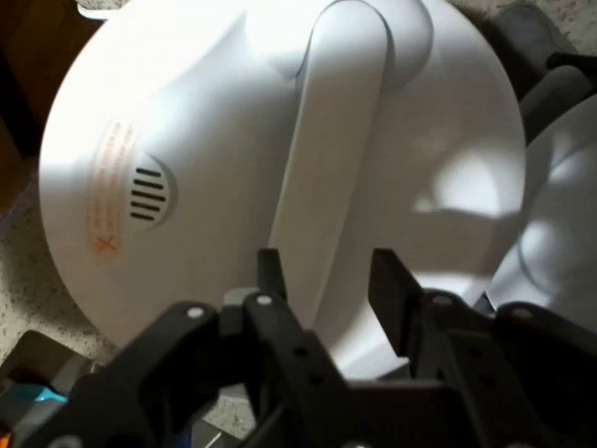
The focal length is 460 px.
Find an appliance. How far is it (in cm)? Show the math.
Location: (255, 147)
Edges: (40, 189), (522, 189)
Apparent span = 522 - 40 = 482 px
Actual span ≈ 24.1 cm
Distance from the camera = focal length × actual span / apparent span = 460 × 24.1 / 482 = 23.0 cm
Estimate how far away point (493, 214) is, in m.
0.234
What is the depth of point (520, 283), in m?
0.491
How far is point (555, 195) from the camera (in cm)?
45.2
